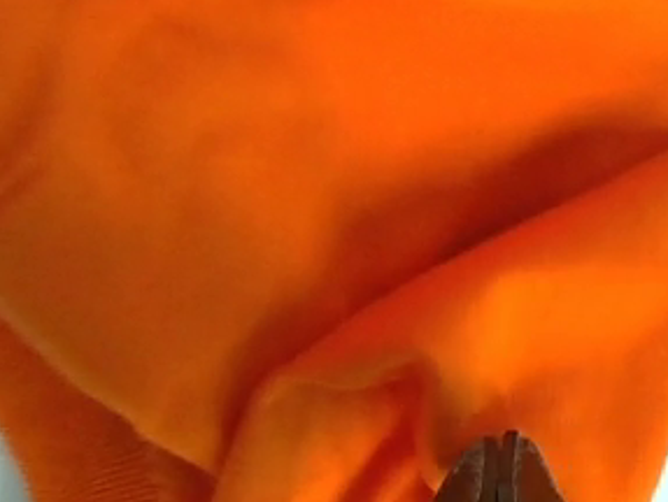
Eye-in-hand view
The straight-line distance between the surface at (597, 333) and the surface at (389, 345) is 44 mm.
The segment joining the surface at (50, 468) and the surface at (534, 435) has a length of 76 mm.
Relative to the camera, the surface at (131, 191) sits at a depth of 112 mm.
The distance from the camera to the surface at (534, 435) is 153 mm.
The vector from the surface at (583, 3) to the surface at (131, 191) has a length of 83 mm.
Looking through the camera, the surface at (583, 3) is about 151 mm away.
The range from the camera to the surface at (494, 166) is 161 mm.
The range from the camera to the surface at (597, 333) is 157 mm.
